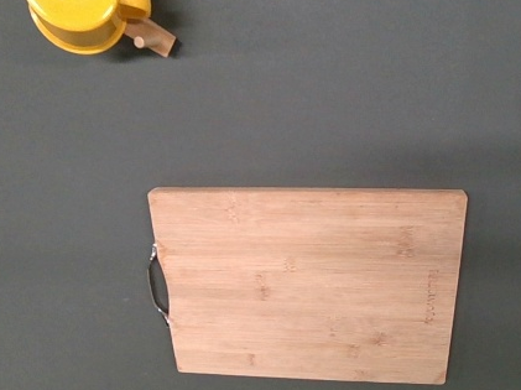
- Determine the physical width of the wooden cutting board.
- 32.4 cm
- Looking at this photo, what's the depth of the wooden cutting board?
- 52.7 cm
